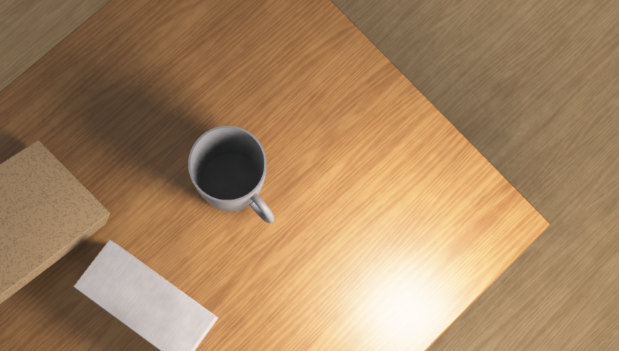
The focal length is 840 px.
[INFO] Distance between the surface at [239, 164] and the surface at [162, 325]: 24 centimeters
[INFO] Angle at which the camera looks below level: 79 deg
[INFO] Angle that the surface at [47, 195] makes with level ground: 28 deg
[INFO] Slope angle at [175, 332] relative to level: 0 deg
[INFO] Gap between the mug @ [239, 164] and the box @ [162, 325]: 11 centimeters
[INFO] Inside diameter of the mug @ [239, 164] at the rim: 9 centimeters
